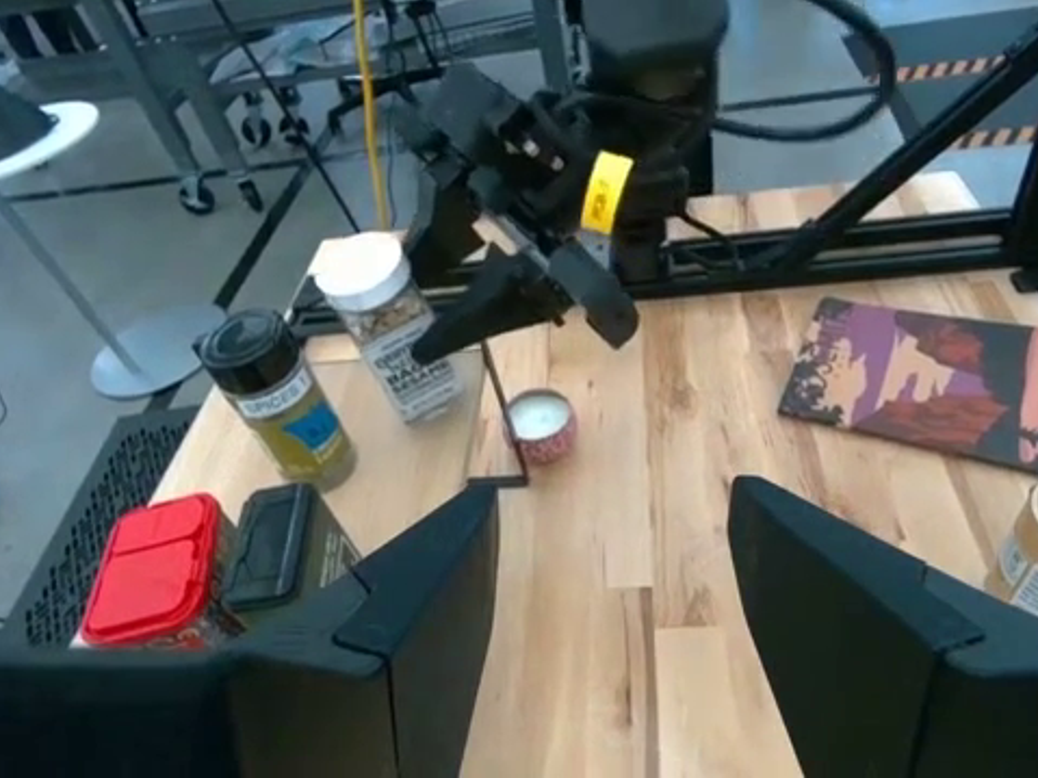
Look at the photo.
max dimension of the black-topped jar @ x=250, y=352 (inches) ... 4.4
which nearer the red-topped tin @ x=152, y=601 or the black-topped jar @ x=250, y=352 ... red-topped tin
the black-topped jar @ x=250, y=352 span across (inches) ... 1.6
